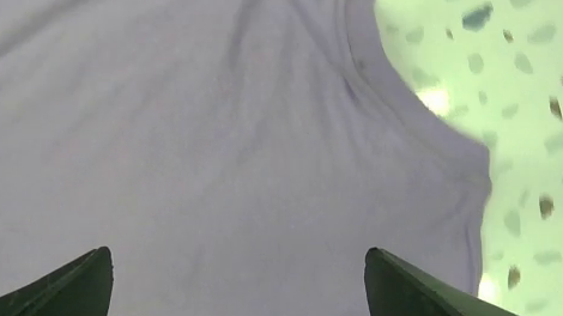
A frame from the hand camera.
Input: Which side of the frame, right or left, is free of the collar @ (376, 42)?
Output: Left.
Input: If a right-to-left scan line sweeps across the photo, does it pass the gripper after or before the collar @ (376, 42)?
Output: After.
Input: Is a small leftward camera yaw a good way to centre the shirt @ (150, 125)?
Output: Yes.
